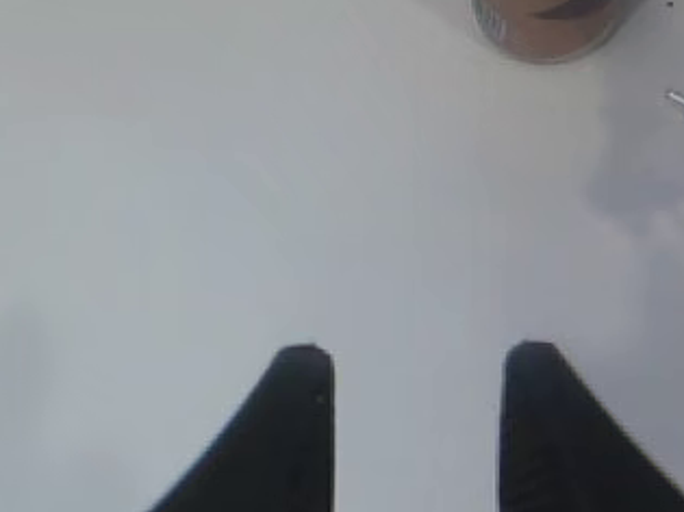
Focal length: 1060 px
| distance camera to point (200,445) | 0.362 meters |
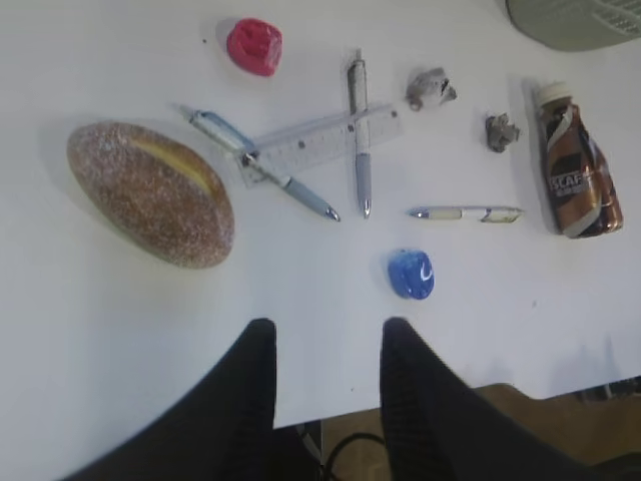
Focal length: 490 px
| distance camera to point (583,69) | 0.599 meters |
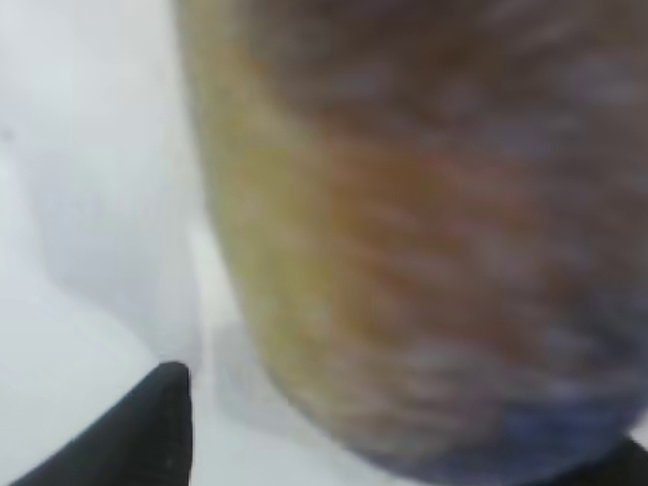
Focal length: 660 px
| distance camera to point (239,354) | 0.129 meters |
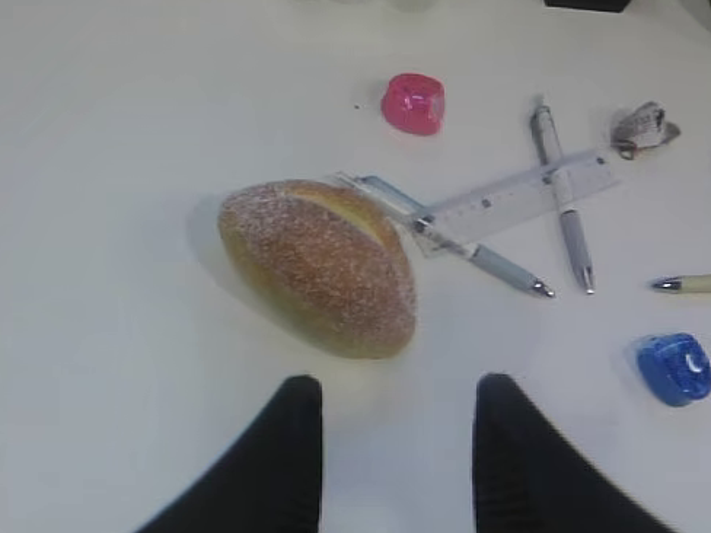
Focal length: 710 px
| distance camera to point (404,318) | 0.353 meters |
